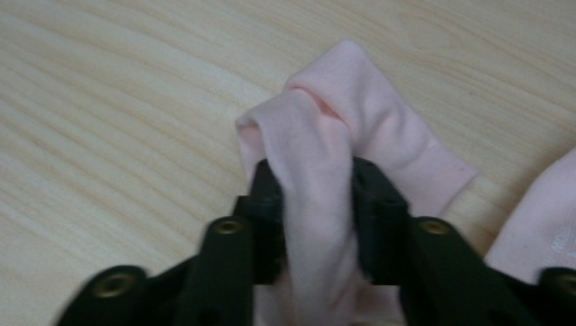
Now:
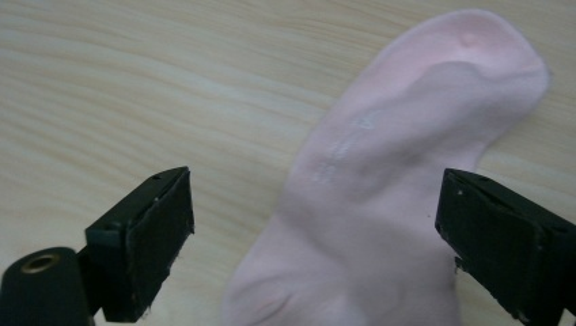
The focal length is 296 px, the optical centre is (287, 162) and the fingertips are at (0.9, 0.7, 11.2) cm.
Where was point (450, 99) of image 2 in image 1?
out of view
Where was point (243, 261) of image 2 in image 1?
out of view
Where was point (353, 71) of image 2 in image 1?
[523, 150]
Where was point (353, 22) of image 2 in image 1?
[523, 80]
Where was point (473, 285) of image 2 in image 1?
out of view
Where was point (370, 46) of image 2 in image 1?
[546, 119]
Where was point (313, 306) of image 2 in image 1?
out of view
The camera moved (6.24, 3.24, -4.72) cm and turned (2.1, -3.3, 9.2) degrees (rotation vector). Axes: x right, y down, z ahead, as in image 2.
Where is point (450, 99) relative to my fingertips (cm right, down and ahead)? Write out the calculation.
In image 1: out of view, so can't triangulate
Depth: about 14.6 cm
Right of the camera = (x - centre x) * depth / focal length = (450 - 287) * 14.6 / 296 = 8.0 cm
Down from the camera = (y - centre y) * depth / focal length = (99 - 162) * 14.6 / 296 = -3.1 cm
From the fingertips = (right, down, depth) - fingertips = (8.0, -3.1, 14.6) - (0.9, 0.7, 11.2) = (7.1, -3.8, 3.4) cm
If I closed now, would that point be between the fingertips? no
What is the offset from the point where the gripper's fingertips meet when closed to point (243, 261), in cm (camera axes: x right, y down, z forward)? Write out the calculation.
In image 1: out of view, so can't triangulate
Depth: about 13.8 cm
Right of the camera = (x - centre x) * depth / focal length = (243 - 287) * 13.8 / 296 = -2.1 cm
Down from the camera = (y - centre y) * depth / focal length = (261 - 162) * 13.8 / 296 = 4.6 cm
From the fingertips = (right, down, depth) - fingertips = (-2.1, 4.6, 13.8) - (0.9, 0.7, 11.2) = (-3.0, 3.9, 2.6) cm
If I closed now, would that point be between the fingertips? no
